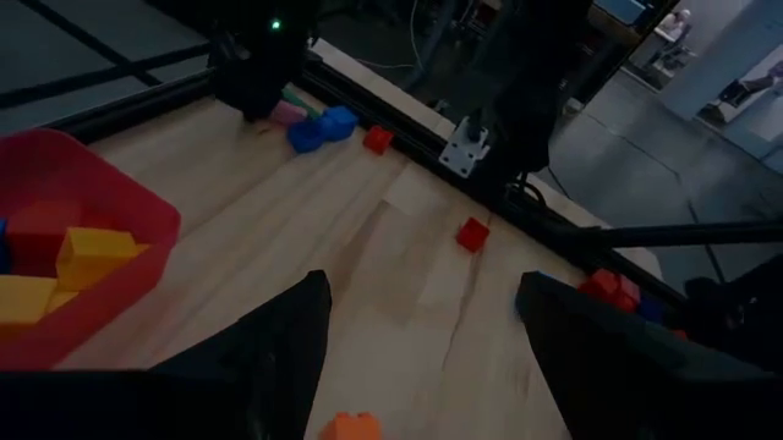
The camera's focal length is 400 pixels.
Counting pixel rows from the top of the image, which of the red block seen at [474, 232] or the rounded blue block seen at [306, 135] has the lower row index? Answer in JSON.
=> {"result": "the rounded blue block"}
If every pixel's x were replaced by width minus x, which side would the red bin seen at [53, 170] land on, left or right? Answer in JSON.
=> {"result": "right"}
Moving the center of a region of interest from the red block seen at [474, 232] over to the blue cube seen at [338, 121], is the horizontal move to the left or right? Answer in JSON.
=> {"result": "left"}
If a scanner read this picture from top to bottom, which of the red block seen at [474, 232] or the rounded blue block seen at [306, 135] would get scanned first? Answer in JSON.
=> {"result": "the rounded blue block"}
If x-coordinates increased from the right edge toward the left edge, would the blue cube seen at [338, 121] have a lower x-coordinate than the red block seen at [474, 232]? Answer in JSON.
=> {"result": "no"}
